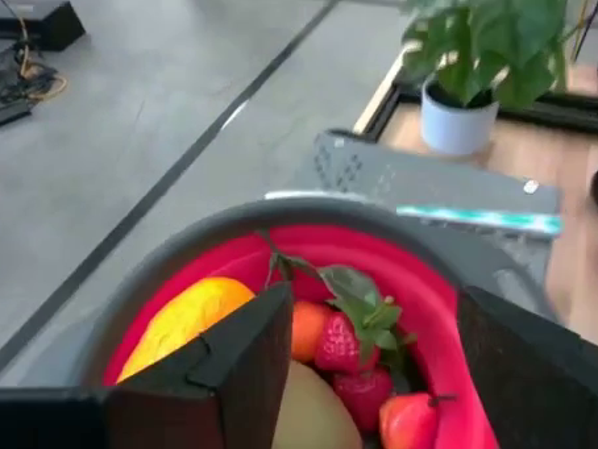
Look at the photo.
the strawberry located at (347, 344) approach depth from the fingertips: 9 centimeters.
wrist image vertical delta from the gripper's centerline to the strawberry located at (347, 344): Down: 8 centimeters.
